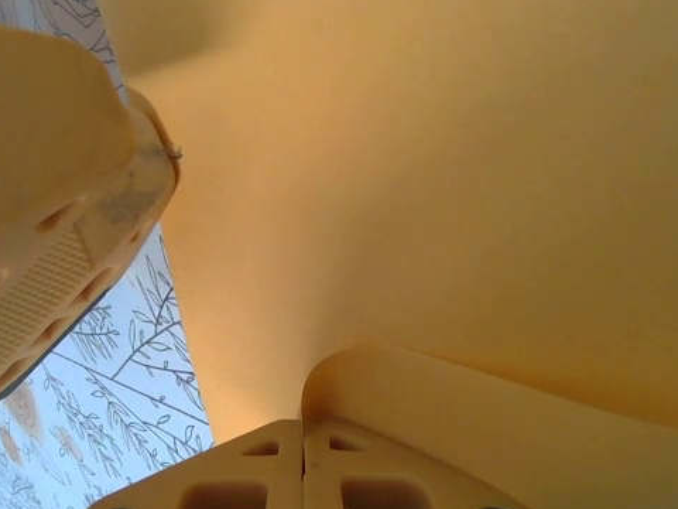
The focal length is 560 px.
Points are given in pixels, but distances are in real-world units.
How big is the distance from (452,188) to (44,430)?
195mm

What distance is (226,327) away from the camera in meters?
0.099

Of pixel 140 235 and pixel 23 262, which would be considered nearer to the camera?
pixel 23 262

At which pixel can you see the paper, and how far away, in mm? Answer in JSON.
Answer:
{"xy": [483, 118], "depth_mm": 57}

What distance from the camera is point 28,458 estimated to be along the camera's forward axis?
0.743 feet

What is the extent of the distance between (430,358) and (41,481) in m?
0.220

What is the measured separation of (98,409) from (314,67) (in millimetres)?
128

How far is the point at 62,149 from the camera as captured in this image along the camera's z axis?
0.194 ft

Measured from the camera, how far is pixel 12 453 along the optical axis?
24.5 centimetres

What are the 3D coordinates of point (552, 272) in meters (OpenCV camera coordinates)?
(0.022, 0.002, 0.059)

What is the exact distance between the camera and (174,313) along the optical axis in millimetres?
110

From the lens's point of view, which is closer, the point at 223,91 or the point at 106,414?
the point at 223,91

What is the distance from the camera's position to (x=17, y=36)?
5.8 cm

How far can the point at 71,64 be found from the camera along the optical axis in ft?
0.206

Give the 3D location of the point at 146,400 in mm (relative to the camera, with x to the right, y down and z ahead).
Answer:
(-47, 35, 132)

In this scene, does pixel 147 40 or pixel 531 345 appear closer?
pixel 531 345

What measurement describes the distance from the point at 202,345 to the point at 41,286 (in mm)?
32

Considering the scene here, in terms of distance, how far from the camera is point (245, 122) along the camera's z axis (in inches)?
3.11
